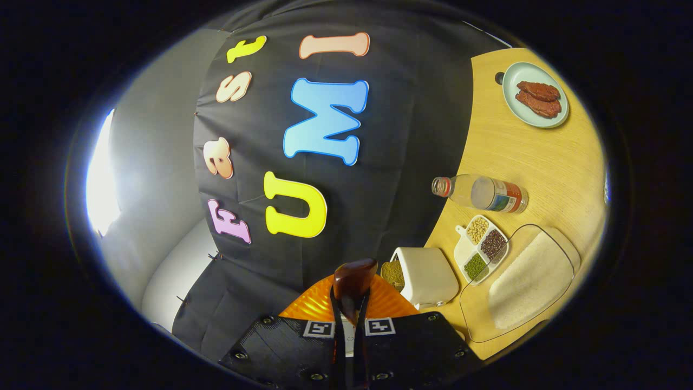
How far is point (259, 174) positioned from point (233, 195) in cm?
24.0

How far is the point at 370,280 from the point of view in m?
0.099

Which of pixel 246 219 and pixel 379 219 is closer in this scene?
pixel 379 219

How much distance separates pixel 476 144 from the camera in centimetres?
39.4

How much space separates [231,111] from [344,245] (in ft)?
2.993

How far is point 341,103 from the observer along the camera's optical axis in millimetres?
529

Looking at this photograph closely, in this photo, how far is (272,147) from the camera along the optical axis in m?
0.640

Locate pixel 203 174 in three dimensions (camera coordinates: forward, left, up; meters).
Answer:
(0.753, 0.856, 0.158)

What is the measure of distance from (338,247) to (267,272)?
0.540 m

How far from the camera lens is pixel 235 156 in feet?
2.238

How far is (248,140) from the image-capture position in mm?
640

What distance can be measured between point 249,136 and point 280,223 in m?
0.477

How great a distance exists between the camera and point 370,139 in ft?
1.866

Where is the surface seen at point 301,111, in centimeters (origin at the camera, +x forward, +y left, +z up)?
(56.3, 17.6, 36.7)

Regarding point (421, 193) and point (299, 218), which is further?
point (299, 218)

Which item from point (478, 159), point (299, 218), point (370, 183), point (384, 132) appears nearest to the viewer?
point (478, 159)

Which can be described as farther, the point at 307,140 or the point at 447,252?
the point at 307,140

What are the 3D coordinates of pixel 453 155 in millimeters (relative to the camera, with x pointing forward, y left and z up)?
(532, -379, 177)

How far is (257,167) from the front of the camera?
2.249 feet

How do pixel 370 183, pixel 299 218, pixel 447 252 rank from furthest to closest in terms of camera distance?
pixel 299 218, pixel 370 183, pixel 447 252

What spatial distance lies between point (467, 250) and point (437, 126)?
46.1cm

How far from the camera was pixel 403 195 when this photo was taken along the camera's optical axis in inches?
25.01

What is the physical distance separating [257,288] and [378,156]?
1.044 metres
